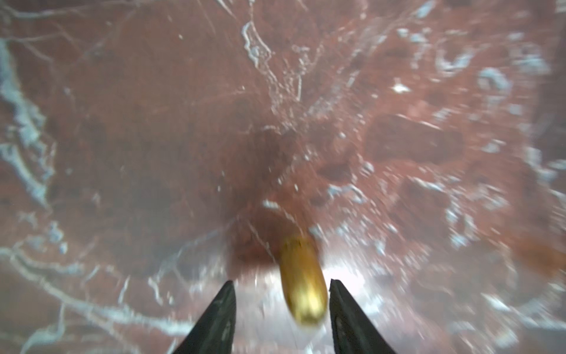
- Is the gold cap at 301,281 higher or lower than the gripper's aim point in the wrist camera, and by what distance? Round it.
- Up 0.02 meters
